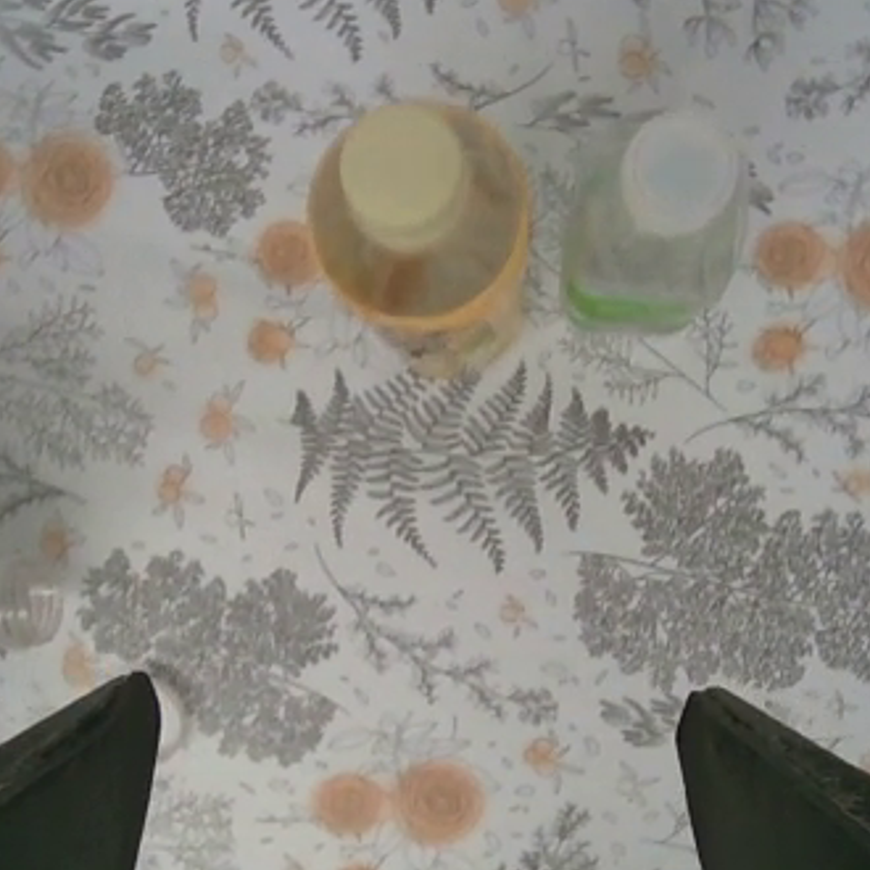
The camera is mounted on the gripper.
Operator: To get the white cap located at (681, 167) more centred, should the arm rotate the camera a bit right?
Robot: Yes.
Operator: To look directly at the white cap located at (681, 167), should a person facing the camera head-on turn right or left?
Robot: Left.
